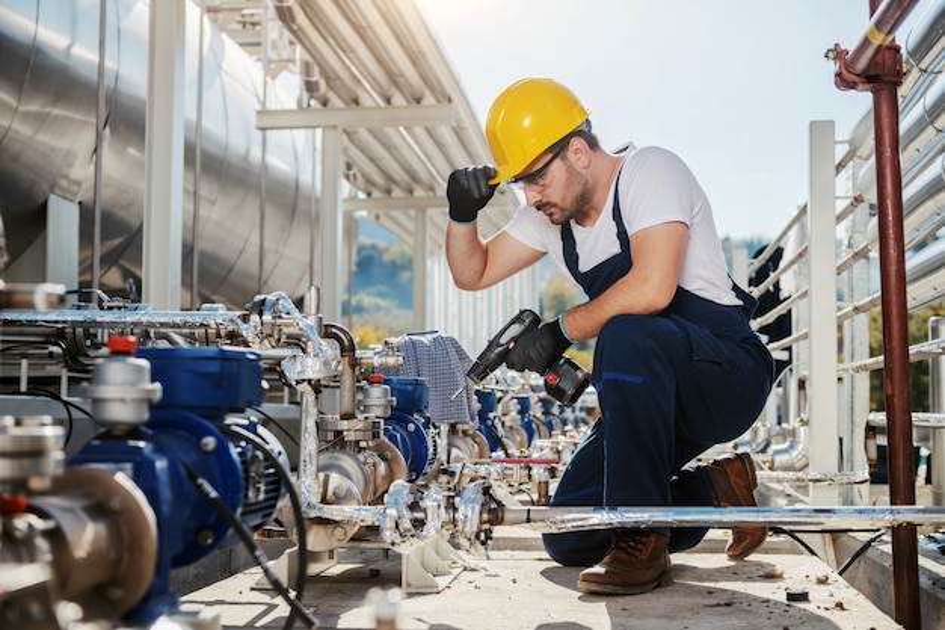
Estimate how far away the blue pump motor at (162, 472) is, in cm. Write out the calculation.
Endpoints: (145, 347), (145, 623)
Physical span ≈ 36.3 cm
Span in the image = 623 − 347 = 276 px
Focal length ≈ 1120 px
Distance = focal length × physical span / span in the image = 1120 × 36.3 / 276 = 147.3 cm
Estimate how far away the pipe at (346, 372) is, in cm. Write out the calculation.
Endpoints: (335, 323), (354, 418)
Physical span ≈ 19.3 cm
Span in the image = √((354 − 335)² + (418 − 323)²) = 97 px
Distance = focal length × physical span / span in the image = 1120 × 19.3 / 97 = 222.8 cm
